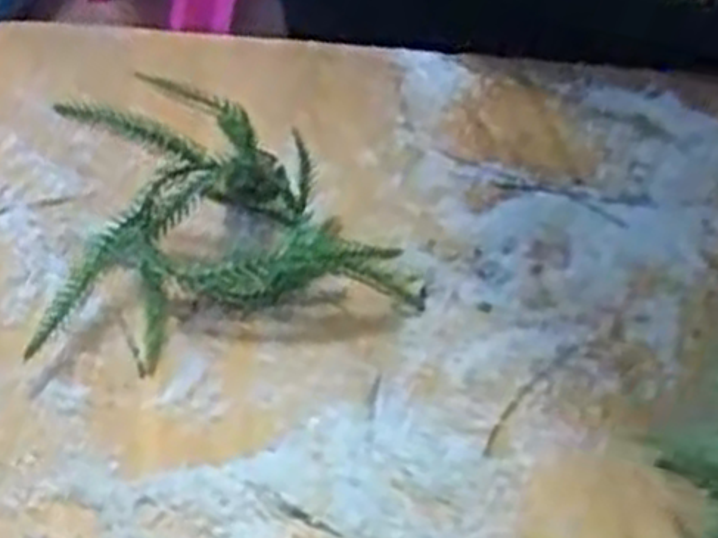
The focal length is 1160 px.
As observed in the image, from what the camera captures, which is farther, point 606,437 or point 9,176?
point 9,176

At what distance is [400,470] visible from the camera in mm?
385

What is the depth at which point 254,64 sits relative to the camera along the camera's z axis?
0.560m

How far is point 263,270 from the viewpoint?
16.69 inches

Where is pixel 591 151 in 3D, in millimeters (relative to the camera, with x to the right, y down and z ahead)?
(106, -55, 554)

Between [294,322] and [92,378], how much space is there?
80 millimetres

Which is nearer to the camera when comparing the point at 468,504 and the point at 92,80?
the point at 468,504

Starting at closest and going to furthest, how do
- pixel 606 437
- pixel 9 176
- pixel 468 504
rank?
pixel 468 504
pixel 606 437
pixel 9 176

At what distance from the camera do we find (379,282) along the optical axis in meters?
0.444

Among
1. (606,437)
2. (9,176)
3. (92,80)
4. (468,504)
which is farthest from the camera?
(92,80)

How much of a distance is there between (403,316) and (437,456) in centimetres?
6.9

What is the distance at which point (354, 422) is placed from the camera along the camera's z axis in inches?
15.65

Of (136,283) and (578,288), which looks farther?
(578,288)

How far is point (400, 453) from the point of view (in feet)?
1.276

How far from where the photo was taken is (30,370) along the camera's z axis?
0.390 metres

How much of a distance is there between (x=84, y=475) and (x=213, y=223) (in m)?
0.138

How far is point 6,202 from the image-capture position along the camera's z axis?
1.504 ft

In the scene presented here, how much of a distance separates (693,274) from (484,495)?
0.162m

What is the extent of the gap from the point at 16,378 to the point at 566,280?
22.2cm

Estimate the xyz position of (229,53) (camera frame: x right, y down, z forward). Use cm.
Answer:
(-6.3, -10.6, 56.7)

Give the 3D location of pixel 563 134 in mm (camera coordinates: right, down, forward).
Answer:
(94, -63, 557)

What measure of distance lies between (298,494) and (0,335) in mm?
120

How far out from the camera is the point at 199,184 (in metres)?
0.440
